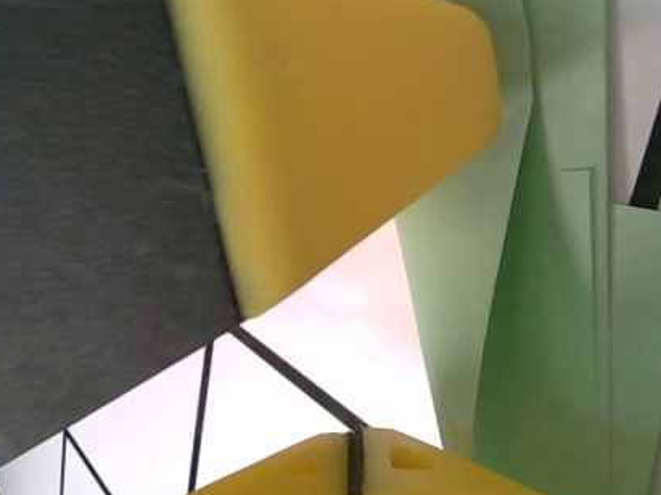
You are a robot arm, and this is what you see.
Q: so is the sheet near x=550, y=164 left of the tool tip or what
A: nope
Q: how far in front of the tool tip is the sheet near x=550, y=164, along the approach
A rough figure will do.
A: The sheet near x=550, y=164 is 2 centimeters ahead.
